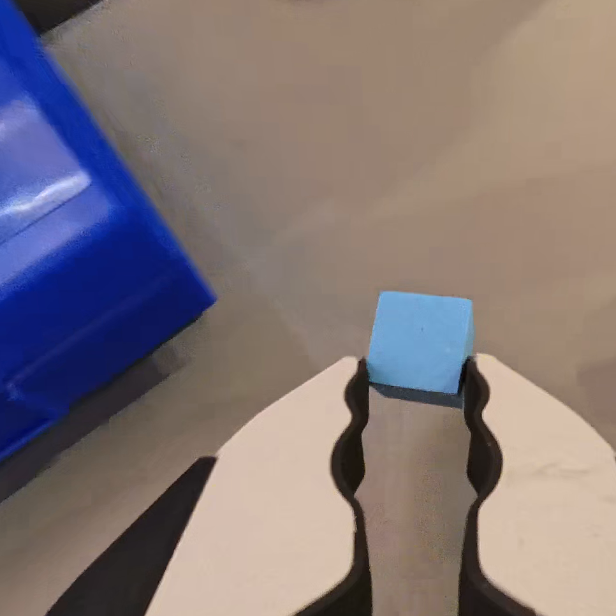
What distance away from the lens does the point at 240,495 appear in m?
0.08

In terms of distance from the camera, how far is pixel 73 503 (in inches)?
8.01

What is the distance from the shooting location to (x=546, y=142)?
0.734 feet

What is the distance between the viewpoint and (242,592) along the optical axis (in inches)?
2.61

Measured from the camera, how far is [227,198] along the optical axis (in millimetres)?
252

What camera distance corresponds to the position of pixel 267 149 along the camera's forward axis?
0.851 ft

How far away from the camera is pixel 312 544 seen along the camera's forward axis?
0.236 feet
